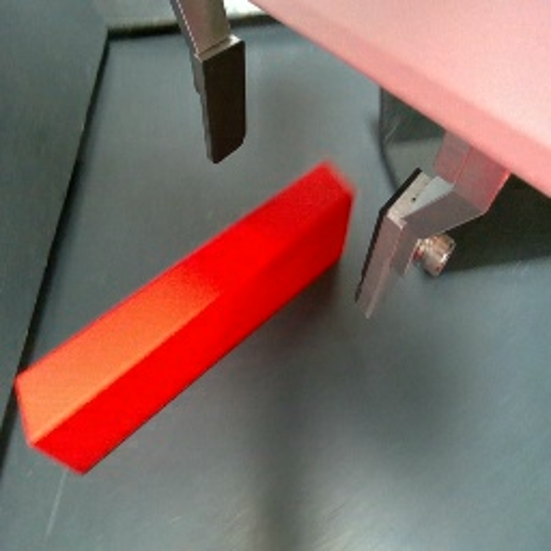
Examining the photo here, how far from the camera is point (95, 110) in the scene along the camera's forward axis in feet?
0.84

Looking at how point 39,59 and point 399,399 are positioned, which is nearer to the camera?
point 399,399

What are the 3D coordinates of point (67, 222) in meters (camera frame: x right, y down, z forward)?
(-0.124, -0.026, 0.207)

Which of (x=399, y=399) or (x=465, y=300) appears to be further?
(x=465, y=300)

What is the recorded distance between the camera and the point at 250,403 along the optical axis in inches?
6.13

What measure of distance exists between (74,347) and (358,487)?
12.1 cm

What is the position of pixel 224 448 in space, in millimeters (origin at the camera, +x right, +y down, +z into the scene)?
(-19, 56, 147)

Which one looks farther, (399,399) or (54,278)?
(54,278)

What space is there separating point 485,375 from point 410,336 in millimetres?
36

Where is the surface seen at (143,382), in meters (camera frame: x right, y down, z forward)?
(-0.050, 0.031, 0.134)

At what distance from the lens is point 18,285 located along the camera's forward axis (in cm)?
16.8

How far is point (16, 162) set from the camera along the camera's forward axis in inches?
7.44

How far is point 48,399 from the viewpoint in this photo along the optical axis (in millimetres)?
119

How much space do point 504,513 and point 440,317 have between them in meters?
0.07

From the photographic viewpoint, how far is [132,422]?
0.478 ft

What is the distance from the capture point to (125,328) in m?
0.13

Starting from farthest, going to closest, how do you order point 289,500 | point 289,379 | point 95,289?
point 95,289 > point 289,379 > point 289,500

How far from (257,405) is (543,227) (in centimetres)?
17.9

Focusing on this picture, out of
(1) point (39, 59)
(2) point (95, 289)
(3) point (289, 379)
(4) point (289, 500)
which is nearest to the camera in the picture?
(4) point (289, 500)

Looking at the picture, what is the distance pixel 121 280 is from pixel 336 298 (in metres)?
0.12

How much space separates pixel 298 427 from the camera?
0.15 metres

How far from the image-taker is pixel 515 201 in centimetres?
20.1

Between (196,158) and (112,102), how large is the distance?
0.293 ft
